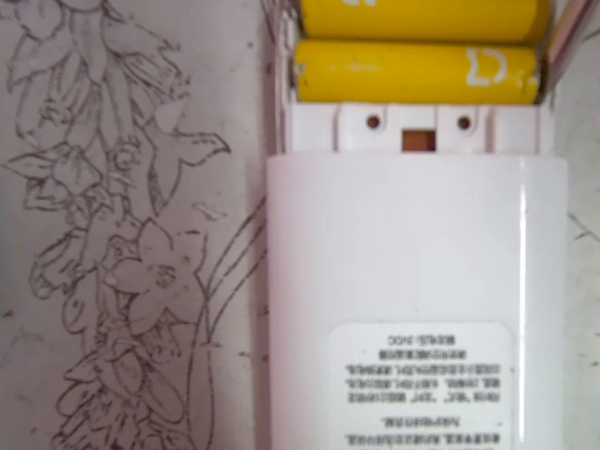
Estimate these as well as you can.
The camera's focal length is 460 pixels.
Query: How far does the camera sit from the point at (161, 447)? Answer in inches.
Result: 4 in
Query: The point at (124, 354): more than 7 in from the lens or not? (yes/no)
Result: No
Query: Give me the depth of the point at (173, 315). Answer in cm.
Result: 11 cm
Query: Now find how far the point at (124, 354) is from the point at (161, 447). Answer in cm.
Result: 2 cm
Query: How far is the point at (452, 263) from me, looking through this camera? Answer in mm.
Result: 73 mm
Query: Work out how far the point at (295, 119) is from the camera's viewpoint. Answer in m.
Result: 0.08 m
